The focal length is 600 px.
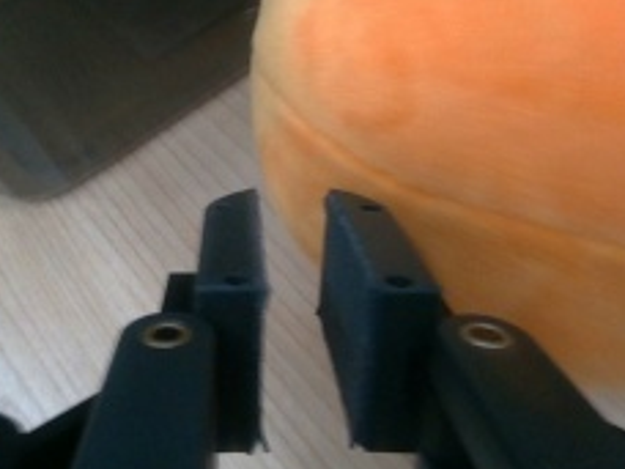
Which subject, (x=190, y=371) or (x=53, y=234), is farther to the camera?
(x=53, y=234)

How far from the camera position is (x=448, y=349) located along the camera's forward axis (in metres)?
0.07

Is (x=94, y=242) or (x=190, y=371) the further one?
(x=94, y=242)

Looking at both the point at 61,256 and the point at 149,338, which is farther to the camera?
the point at 61,256

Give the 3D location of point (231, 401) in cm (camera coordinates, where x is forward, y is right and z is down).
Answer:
(7.9, -1.1, 2.2)

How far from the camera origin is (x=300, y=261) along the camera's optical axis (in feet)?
0.61

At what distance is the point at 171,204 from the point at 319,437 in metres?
0.09

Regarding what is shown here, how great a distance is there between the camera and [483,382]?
67 millimetres

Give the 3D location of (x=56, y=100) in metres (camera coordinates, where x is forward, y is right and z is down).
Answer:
(0.191, -0.087, -0.046)

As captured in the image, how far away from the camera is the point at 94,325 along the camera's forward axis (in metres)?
0.18

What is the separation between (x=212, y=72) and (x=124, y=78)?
0.03 meters

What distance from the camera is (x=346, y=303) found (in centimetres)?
9.1

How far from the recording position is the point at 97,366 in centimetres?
17.1

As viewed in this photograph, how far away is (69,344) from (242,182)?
0.251 ft

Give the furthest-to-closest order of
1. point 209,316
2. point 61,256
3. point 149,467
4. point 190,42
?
point 190,42
point 61,256
point 209,316
point 149,467

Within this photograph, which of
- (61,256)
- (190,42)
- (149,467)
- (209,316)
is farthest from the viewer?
(190,42)

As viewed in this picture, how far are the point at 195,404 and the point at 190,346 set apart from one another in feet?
0.03

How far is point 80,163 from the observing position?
204 mm

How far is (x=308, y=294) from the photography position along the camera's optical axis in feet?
0.59

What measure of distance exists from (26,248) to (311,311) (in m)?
0.10

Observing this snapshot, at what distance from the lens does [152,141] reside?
212mm

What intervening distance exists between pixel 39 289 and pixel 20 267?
0.039ft

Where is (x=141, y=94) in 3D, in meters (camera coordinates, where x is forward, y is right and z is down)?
(0.223, -0.066, -0.054)
